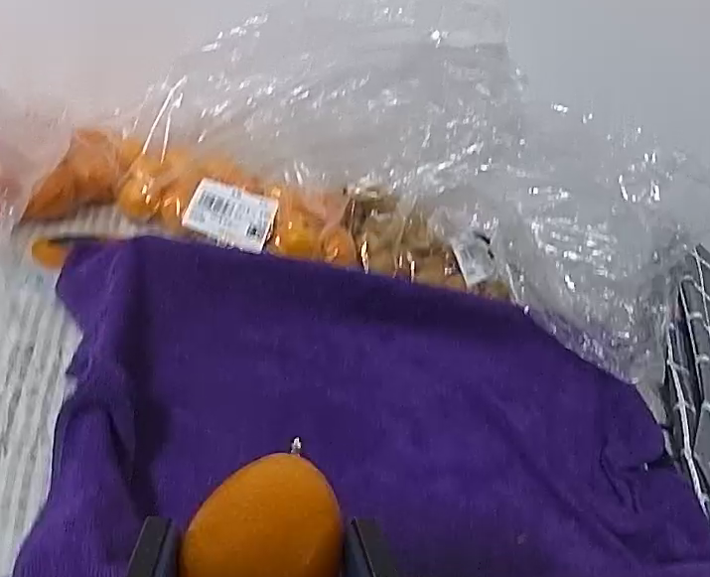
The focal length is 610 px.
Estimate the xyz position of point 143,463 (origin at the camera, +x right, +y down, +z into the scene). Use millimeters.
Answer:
(-89, 73, 240)

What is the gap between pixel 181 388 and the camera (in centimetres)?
28.6

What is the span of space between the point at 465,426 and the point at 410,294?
0.297ft

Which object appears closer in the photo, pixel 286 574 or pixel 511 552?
pixel 286 574

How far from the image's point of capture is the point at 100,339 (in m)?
0.251

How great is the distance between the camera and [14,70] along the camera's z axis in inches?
16.11

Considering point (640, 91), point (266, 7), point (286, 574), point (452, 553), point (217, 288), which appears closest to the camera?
point (286, 574)

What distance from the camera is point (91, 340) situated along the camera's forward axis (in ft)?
0.827

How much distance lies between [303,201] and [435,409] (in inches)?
6.78

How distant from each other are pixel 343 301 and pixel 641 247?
0.765ft

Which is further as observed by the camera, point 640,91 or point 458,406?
point 640,91

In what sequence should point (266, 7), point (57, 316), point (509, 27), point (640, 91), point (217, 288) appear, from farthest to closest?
point (640, 91)
point (509, 27)
point (266, 7)
point (217, 288)
point (57, 316)

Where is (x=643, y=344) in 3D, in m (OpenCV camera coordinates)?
(0.214, 0.033, 0.414)

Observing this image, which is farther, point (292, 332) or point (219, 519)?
point (292, 332)

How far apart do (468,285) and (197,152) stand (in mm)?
209

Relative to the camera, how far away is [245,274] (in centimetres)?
34.4

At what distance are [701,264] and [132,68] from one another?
525mm

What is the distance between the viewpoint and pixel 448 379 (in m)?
0.370

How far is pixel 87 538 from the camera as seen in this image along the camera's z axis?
17.3 centimetres

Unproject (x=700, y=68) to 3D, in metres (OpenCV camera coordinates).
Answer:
(0.370, -0.243, 0.544)

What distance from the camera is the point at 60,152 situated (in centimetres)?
34.6

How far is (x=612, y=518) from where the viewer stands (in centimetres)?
30.8

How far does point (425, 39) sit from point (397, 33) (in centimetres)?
1.9
